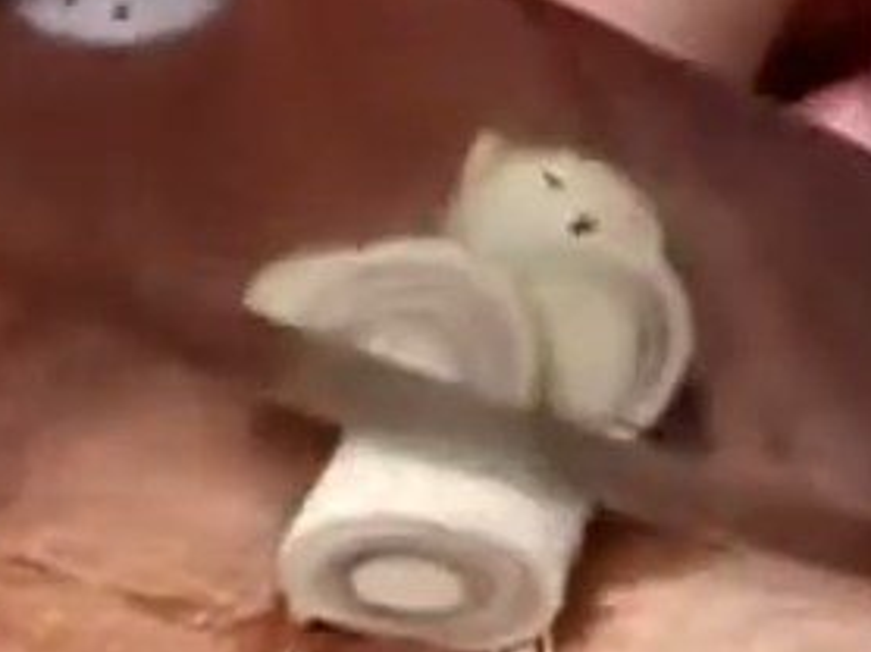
As far as I can tell, the pile of lemongrass slices at 452,590 is 462 mm from the camera.
A straight line from the lemongrass slice at 427,550 to pixel 311,343 would be 18 mm long.
Pixel 299,647 appears at a camera distance of 466 mm.
The lemongrass slice at 427,550 sits 459 mm from the camera.
